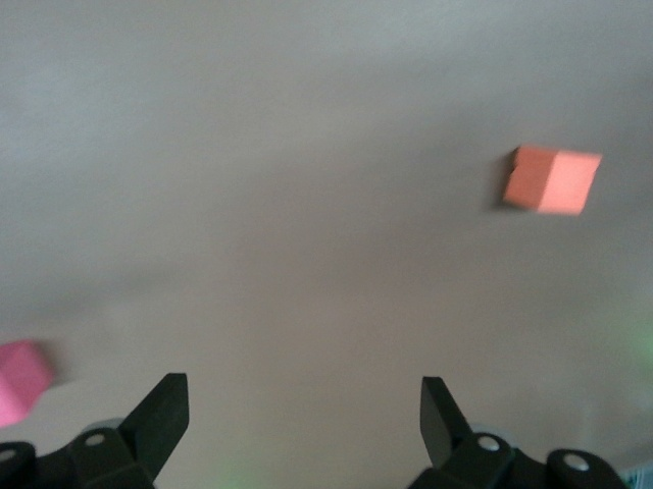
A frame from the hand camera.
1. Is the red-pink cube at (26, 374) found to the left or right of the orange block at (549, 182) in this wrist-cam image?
left
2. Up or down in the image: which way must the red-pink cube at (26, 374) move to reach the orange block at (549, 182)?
up
